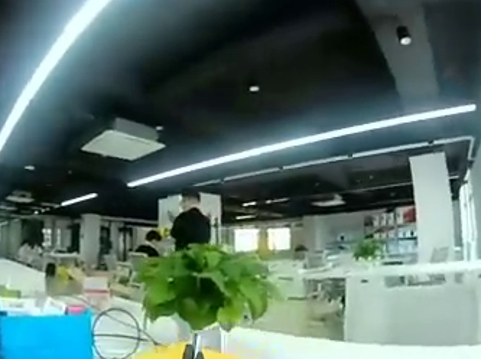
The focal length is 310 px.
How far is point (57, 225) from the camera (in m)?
5.338
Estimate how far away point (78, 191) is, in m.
5.094
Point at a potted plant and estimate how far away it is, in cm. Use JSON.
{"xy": [210, 286], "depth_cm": 69.4}
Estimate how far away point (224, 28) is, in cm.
217.7
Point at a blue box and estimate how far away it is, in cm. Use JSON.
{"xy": [44, 343], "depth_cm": 51.9}
